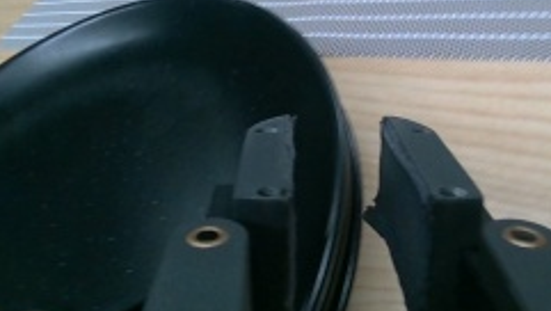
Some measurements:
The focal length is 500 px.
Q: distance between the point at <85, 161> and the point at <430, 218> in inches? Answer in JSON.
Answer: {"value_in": 7.1}
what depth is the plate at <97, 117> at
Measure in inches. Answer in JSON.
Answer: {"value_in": 9.0}
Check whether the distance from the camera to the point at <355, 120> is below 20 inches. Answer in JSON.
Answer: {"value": true}
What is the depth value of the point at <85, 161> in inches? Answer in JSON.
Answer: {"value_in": 8.6}
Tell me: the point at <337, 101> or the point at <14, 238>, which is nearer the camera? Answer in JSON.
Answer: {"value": "point at <337, 101>"}
